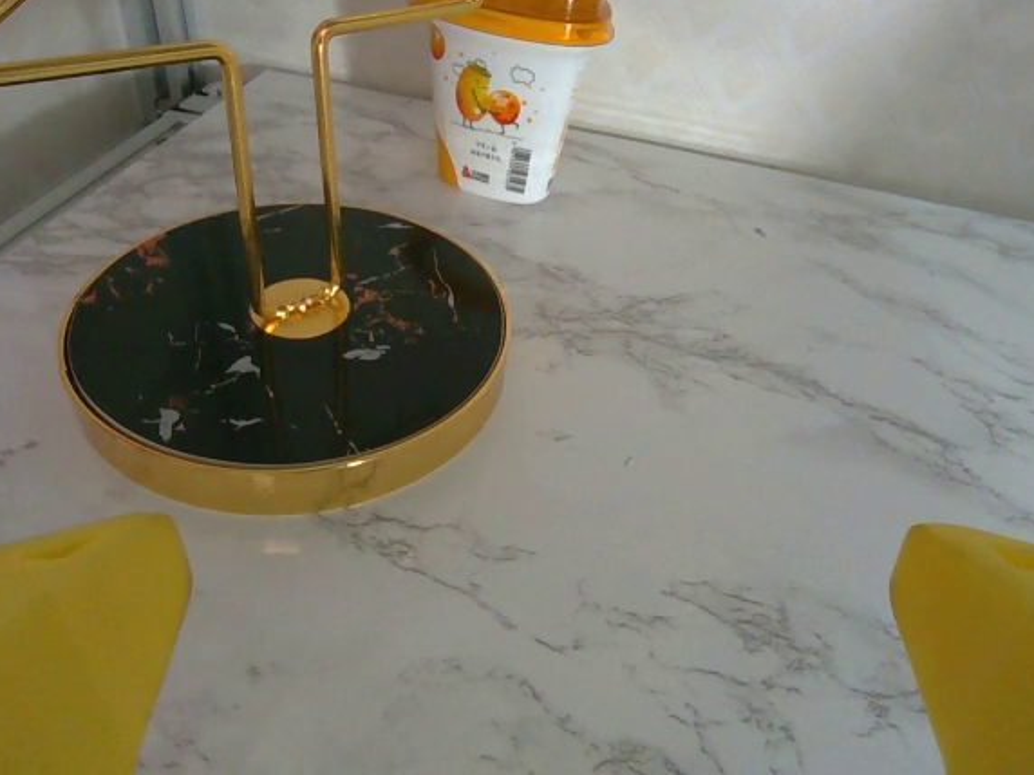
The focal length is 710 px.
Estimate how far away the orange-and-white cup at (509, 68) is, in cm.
34.5
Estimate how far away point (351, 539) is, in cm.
21.3
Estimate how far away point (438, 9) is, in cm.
25.6
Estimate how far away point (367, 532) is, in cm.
21.6
